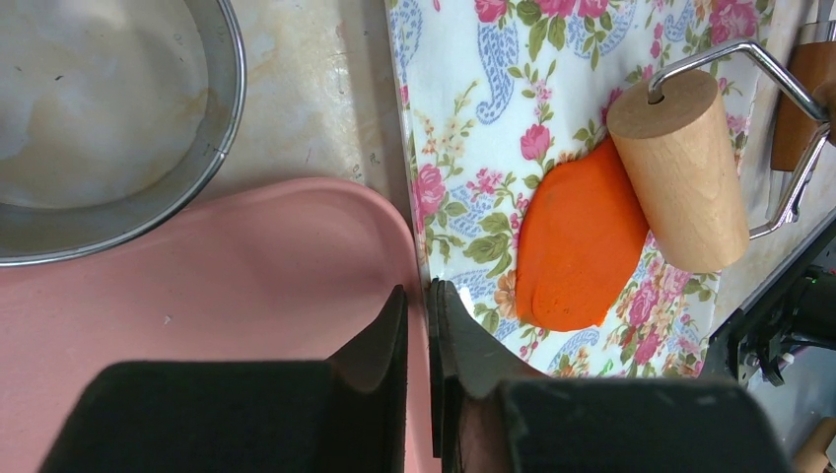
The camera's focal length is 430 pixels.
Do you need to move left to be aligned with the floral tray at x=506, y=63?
Nope
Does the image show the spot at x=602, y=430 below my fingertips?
Yep
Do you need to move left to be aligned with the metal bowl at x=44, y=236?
Yep
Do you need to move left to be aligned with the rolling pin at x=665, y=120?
Nope
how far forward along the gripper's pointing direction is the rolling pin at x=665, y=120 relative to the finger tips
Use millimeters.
Approx. 60 millimeters
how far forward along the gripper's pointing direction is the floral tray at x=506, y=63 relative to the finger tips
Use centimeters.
Approx. 6.4 centimeters
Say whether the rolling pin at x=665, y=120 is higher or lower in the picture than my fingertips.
Higher
